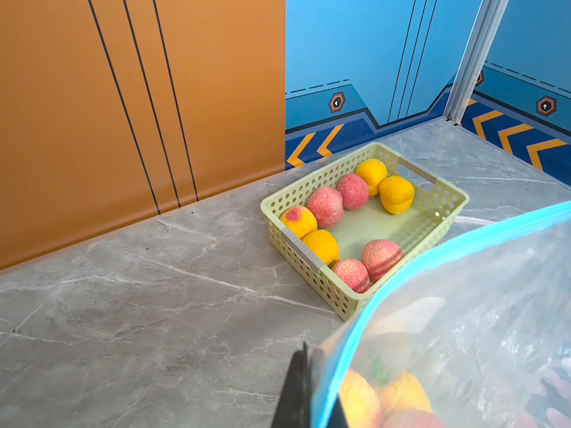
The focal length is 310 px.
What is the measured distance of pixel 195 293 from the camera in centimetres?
46.6

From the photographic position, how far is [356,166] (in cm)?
59.2

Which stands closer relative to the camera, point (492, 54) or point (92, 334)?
point (92, 334)

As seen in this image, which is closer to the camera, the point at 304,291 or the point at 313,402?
the point at 313,402

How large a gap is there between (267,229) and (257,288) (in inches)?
3.44

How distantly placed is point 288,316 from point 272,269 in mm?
79

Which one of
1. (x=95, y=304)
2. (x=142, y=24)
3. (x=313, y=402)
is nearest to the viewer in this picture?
(x=313, y=402)

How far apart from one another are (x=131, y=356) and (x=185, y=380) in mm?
78

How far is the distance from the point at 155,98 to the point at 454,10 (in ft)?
2.300

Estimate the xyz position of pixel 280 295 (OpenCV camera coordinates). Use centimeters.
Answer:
(-0.5, 11.1, 46.1)

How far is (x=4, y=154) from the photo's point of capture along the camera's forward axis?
432mm

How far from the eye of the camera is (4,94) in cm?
39.4

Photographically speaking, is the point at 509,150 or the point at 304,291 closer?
the point at 304,291

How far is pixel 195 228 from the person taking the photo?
0.552m

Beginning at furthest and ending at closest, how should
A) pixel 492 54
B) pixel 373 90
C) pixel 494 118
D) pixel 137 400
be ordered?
pixel 494 118, pixel 492 54, pixel 373 90, pixel 137 400

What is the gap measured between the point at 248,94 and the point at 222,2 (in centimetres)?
14.2

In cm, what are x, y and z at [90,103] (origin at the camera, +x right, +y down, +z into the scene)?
(-26.9, -14.5, 44.3)

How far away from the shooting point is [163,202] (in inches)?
23.47

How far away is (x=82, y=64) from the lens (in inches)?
16.23

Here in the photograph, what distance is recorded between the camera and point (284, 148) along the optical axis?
0.666m

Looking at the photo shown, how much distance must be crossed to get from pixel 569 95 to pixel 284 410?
924mm

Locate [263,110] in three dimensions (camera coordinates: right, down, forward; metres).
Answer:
(-0.040, -0.189, 0.585)

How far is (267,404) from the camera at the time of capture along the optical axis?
0.366 meters
